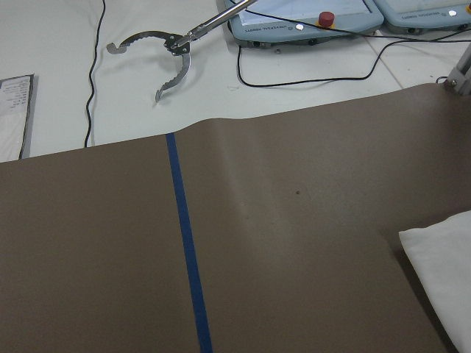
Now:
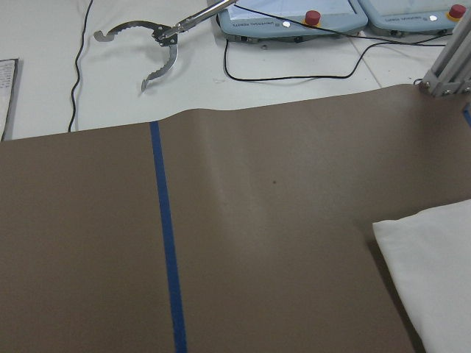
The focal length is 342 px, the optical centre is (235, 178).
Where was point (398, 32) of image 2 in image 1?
[416, 30]
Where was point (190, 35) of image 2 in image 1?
[203, 43]
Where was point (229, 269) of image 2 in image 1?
[254, 286]
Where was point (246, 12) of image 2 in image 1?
[257, 17]
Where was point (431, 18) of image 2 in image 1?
[450, 13]
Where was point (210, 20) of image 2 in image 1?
[221, 27]
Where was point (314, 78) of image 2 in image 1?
[331, 80]
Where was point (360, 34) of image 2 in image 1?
[377, 33]
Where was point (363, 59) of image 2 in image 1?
[380, 59]
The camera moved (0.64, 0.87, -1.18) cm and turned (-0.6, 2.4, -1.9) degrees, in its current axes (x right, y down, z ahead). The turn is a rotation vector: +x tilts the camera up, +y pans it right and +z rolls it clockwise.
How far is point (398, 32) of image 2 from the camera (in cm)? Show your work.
Same point in image 1: (416, 30)
Lens distortion: small
With the camera's turn undone = (416, 30) rotated by (0.6, -2.4, 1.9) degrees = (404, 35)
Shift in x = 404 - 398 = 6 px, too small to triangulate
Depth by eye ~ 69.5 cm
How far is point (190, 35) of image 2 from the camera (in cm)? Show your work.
Same point in image 1: (203, 43)
Lens distortion: small
With the camera's turn undone = (203, 43) rotated by (0.6, -2.4, 1.9) degrees = (193, 37)
Shift in x = 193 - 190 = 3 px, too small to triangulate
Depth by eye ~ 68.5 cm
